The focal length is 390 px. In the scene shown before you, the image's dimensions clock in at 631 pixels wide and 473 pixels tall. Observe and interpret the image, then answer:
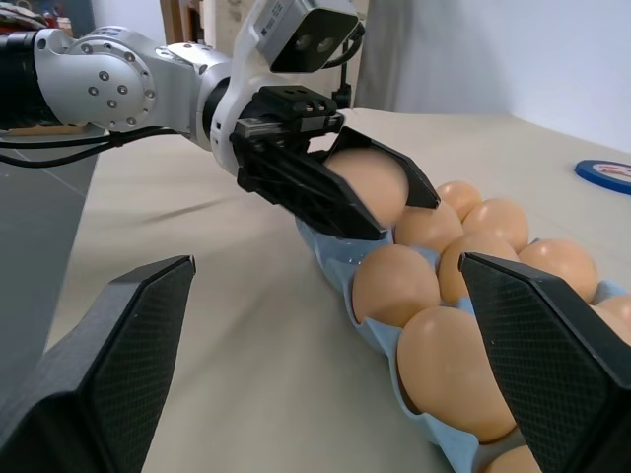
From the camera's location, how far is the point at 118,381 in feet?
0.201

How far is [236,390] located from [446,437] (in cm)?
9.0

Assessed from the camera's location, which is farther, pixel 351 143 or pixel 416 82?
pixel 416 82

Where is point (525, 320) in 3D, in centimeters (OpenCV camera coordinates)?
(4.1, 1.6, 7.3)

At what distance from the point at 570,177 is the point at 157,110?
0.495 metres

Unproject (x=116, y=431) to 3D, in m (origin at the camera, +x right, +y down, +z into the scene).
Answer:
(-0.030, 0.031, 0.061)

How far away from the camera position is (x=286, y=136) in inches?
8.13

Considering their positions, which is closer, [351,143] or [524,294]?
[524,294]

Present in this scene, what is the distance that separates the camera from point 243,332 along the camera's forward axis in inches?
7.98

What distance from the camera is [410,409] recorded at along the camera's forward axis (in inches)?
5.66

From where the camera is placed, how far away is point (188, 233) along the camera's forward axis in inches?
11.42

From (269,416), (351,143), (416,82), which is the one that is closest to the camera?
(269,416)

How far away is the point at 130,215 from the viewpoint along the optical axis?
0.310 metres

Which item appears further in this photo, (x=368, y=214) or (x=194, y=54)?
(x=194, y=54)

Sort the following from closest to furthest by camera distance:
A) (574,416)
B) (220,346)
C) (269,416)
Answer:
(574,416), (269,416), (220,346)

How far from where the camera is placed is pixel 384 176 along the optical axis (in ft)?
0.639

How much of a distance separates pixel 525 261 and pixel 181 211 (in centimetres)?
25.1

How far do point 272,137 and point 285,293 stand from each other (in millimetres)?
92

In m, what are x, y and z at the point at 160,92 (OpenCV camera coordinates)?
(-0.092, -0.088, 0.238)

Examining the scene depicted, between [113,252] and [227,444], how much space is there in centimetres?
16.5

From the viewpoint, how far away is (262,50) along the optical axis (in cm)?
19.4

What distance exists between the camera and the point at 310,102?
0.213 m

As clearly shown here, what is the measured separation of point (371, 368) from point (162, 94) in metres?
0.200
